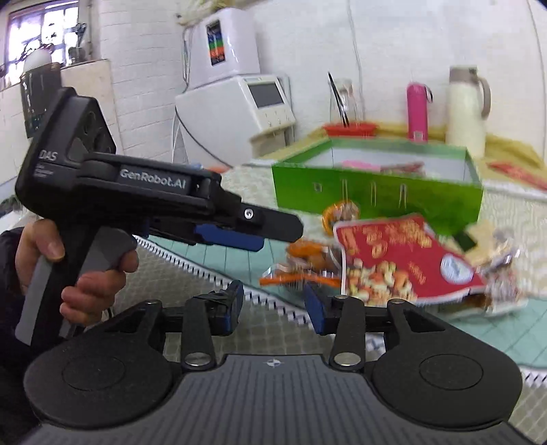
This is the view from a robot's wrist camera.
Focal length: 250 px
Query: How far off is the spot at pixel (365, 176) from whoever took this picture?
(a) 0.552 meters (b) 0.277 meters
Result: b
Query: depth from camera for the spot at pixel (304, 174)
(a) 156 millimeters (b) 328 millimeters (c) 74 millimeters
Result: b
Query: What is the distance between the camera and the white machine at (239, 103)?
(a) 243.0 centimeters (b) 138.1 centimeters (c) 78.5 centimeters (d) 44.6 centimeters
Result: c
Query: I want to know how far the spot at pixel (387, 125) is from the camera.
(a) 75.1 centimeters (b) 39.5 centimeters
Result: a
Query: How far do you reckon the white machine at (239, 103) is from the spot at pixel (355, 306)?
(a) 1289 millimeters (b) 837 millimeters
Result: b
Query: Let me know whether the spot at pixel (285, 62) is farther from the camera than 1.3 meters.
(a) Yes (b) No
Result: b
